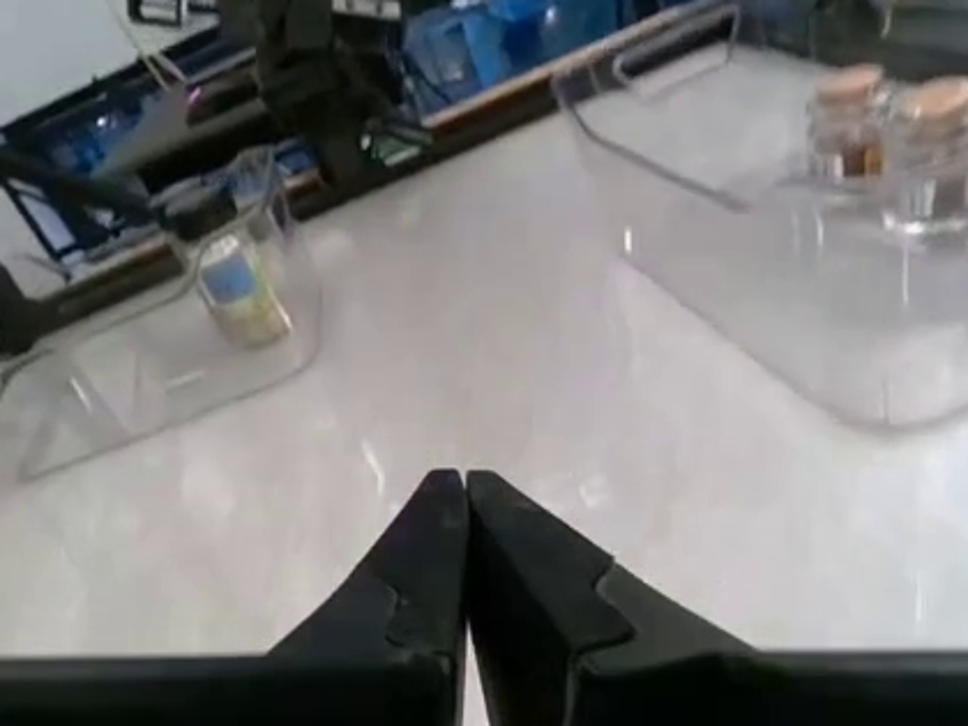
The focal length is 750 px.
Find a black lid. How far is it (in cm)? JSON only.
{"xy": [197, 210], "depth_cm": 48.7}
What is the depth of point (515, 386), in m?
0.380
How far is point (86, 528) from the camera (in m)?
0.425
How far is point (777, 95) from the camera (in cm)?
54.4
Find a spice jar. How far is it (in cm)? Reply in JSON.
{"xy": [849, 97], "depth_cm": 36.3}
